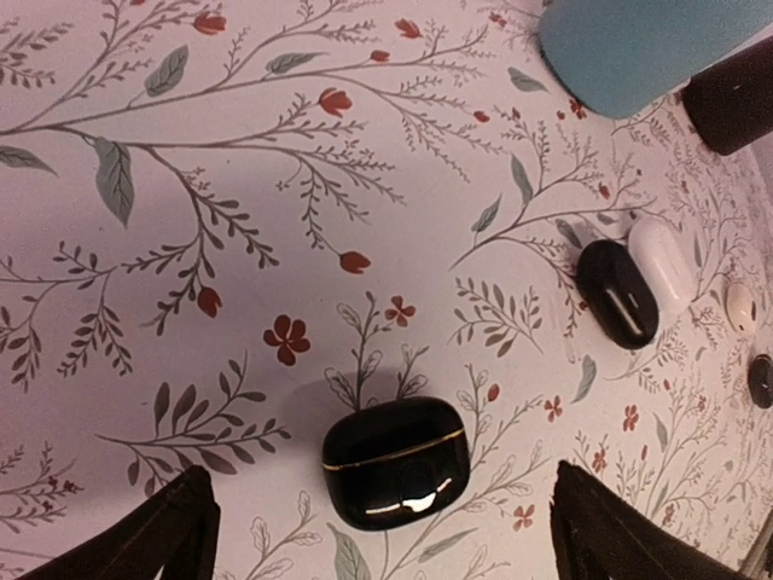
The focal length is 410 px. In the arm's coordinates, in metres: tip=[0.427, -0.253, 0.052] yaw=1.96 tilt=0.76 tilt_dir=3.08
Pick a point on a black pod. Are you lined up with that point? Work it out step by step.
Black pod: pixel (395, 458)
Spot straight below the gripper: (346, 467)
Error right in the picture ~ 0.015 m
Error up in the picture ~ 0.002 m
Picture right, in the arm's axes = (cos(yaw), sin(yaw)) = (cos(1.96), sin(1.96)) = (-0.379, 0.925)
Picture up, in the arm's axes = (-sin(yaw), cos(yaw)) = (-0.925, -0.379)
Move = error right * picture right + error up * picture up = 0.015 * (-0.379, 0.925) + 0.002 * (-0.925, -0.379) = (-0.008, 0.013) m
New position = tip + move = (0.427, -0.253) + (-0.008, 0.013) = (0.419, -0.240) m
Length of the move = sqrt((-0.008)**2 + 0.013**2) = 0.015 m
Lined up (within 0.02 m)? 0.015 < 0.02, so yes
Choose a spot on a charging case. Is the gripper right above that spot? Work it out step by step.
Charging case: pixel (656, 253)
Spot straight below the gripper: (346, 467)
Error right in the picture ~ 0.188 m
Error up in the picture ~ 0.095 m
Picture right, in the arm's axes = (cos(yaw), sin(yaw)) = (cos(1.96), sin(1.96)) = (-0.379, 0.925)
Picture up, in the arm's axes = (-sin(yaw), cos(yaw)) = (-0.925, -0.379)
Move = error right * picture right + error up * picture up = 0.188 * (-0.379, 0.925) + 0.095 * (-0.925, -0.379) = (-0.159, 0.138) m
New position = tip + move = (0.427, -0.253) + (-0.159, 0.138) = (0.268, -0.115) m
Length of the move = sqrt((-0.159)**2 + 0.138**2) = 0.211 m
Lined up (within 0.02 m)? 0.211 >= 0.02, so no
